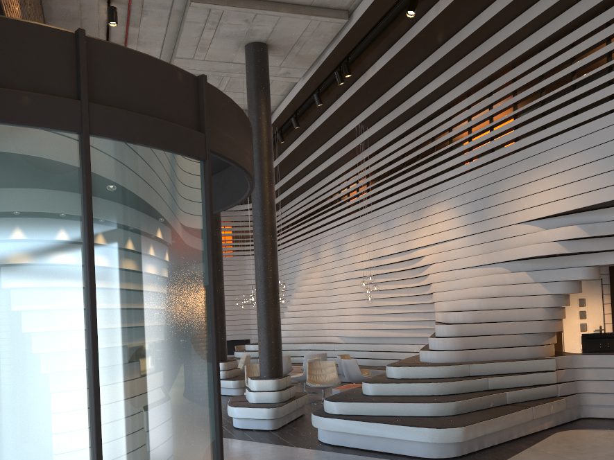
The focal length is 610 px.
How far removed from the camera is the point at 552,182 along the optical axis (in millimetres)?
8510

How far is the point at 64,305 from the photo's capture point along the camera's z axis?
2.21m

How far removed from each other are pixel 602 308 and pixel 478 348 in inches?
146

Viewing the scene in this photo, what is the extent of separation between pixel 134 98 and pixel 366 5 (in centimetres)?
718

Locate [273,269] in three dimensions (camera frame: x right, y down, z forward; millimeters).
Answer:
(-522, 627, 9574)

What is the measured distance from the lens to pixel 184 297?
8.54 feet

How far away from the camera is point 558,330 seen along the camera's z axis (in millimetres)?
8742

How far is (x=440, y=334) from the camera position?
28.9ft

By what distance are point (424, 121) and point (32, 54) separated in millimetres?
10254

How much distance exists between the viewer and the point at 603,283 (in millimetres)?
11106

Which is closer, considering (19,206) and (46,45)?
(19,206)

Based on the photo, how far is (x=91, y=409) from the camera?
86.8 inches

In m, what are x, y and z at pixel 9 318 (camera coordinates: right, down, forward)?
(-1.04, 0.31, 2.10)

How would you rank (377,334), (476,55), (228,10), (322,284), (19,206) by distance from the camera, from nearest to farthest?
(19,206) < (228,10) < (476,55) < (377,334) < (322,284)

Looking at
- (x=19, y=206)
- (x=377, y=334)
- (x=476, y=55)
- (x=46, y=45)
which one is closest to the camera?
(x=19, y=206)

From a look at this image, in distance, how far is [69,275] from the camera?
2235mm

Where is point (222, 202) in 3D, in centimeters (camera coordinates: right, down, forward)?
(-61, -19, 443)

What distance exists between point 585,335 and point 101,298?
8.45m

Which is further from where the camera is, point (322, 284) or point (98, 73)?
point (322, 284)

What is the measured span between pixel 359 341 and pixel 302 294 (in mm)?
2980

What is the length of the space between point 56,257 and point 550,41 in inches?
323

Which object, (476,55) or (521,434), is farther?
(476,55)

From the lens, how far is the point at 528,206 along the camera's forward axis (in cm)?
896
